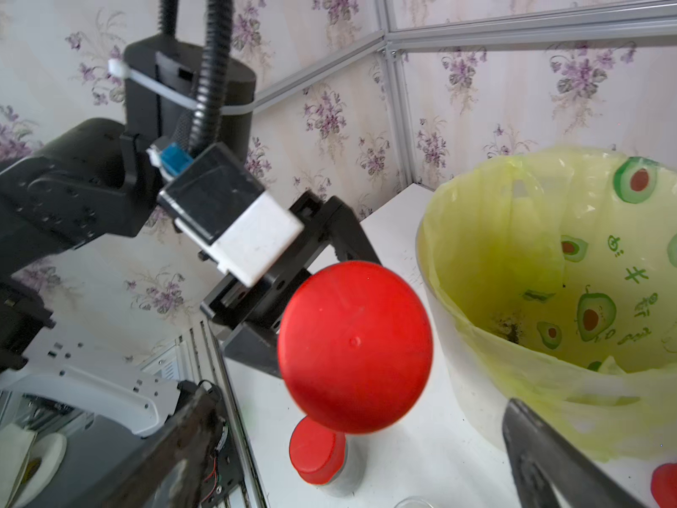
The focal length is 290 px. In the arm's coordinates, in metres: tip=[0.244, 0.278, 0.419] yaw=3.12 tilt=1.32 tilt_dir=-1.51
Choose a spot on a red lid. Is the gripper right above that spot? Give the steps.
Red lid: at (356, 339)
Where the gripper would land: (370, 436)
Gap right in the image ≈ -0.001 m
Gap up in the image ≈ 0.027 m
Image right, in the arm's axes = (cos(yaw), sin(yaw)) = (cos(3.12), sin(3.12)) = (-1.000, 0.022)
Image up, in the arm's axes = (-sin(yaw), cos(yaw)) = (-0.022, -1.000)
Move = gap right × image right + gap up × image up = -0.001 × (-1.000, 0.022) + 0.027 × (-0.022, -1.000) = (0.000, -0.027) m
Goal = tip + move = (0.244, 0.278) + (0.000, -0.027) = (0.244, 0.251) m
Distance to move = √(0.000² + (-0.027)²) = 0.027 m
Lined up (within 0.02 m)? 0.027 ≥ 0.02, so no
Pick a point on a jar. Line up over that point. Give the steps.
Jar: at (324, 454)
Where the gripper would land: (370, 436)
Gap right in the image ≈ -0.120 m
Gap up in the image ≈ 0.069 m (measured parallel to the ground, though from here the point appears below the landing spot)
Image right, in the arm's axes = (cos(yaw), sin(yaw)) = (cos(3.12), sin(3.12)) = (-1.000, 0.022)
Image up, in the arm's axes = (-sin(yaw), cos(yaw)) = (-0.022, -1.000)
Move = gap right × image right + gap up × image up = -0.120 × (-1.000, 0.022) + 0.069 × (-0.022, -1.000) = (0.118, -0.072) m
Goal = tip + move = (0.244, 0.278) + (0.118, -0.072) = (0.362, 0.206) m
Distance to move = √(0.118² + (-0.072)²) = 0.138 m
Lined up before moving (within 0.02 m)? 0.138 ≥ 0.02, so no
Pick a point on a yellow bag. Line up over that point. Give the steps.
Yellow bag: at (587, 258)
Where the gripper would land: (370, 436)
Gap right in the image ≈ 0.241 m
Gap up in the image ≈ 0.232 m
Image right, in the arm's axes = (cos(yaw), sin(yaw)) = (cos(3.12), sin(3.12)) = (-1.000, 0.022)
Image up, in the arm's axes = (-sin(yaw), cos(yaw)) = (-0.022, -1.000)
Move = gap right × image right + gap up × image up = 0.241 × (-1.000, 0.022) + 0.232 × (-0.022, -1.000) = (-0.246, -0.227) m
Goal = tip + move = (0.244, 0.278) + (-0.246, -0.227) = (-0.002, 0.051) m
Distance to move = √((-0.246)² + (-0.227)²) = 0.335 m
Lined up before moving (within 0.02 m)? 0.335 ≥ 0.02, so no
